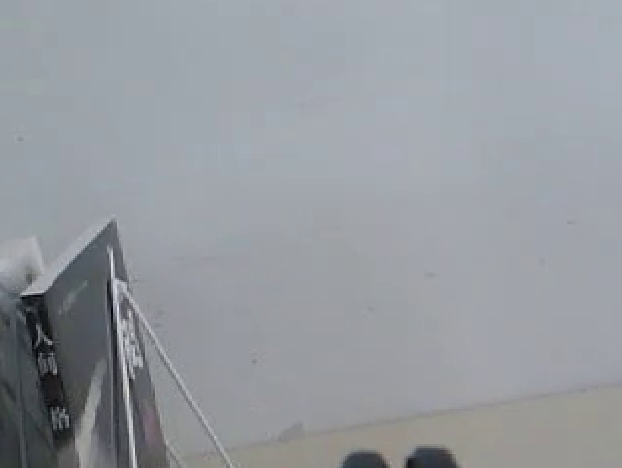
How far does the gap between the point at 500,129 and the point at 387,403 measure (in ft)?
0.712

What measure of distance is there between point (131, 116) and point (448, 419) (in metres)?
0.308

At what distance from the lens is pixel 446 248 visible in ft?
2.184

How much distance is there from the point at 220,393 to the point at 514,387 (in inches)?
8.56

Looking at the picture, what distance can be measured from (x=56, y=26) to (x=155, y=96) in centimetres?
7.9

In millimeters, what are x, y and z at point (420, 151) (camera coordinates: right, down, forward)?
(74, -55, 651)

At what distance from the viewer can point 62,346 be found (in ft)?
1.557

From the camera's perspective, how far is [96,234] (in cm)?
56.3

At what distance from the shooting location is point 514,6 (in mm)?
614

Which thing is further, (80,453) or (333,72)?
(333,72)

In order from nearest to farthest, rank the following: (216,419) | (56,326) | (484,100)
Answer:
(56,326), (484,100), (216,419)

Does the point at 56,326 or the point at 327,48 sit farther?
the point at 327,48

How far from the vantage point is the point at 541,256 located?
2.143 ft

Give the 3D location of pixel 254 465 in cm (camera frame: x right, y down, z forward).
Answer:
(-4.1, 16.8, 71.4)

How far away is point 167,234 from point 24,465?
0.676ft

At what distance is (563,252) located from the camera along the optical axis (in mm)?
649

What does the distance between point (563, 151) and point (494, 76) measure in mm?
67

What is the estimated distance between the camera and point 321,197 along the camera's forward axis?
2.214 ft

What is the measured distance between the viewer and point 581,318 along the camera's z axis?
25.95 inches

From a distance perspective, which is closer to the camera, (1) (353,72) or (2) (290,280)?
(1) (353,72)

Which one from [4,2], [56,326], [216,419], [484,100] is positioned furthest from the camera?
[216,419]

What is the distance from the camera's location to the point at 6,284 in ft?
1.908

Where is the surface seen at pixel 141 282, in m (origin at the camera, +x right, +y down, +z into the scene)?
(-0.122, 0.035, 0.723)
